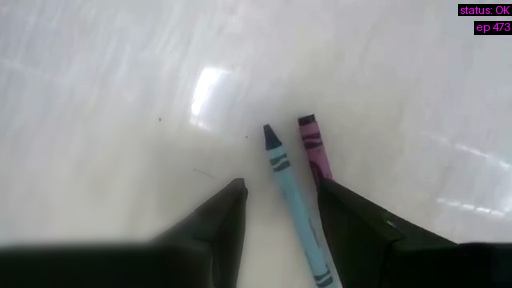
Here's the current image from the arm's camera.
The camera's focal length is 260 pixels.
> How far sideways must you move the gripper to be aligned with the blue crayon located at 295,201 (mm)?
Right 7mm
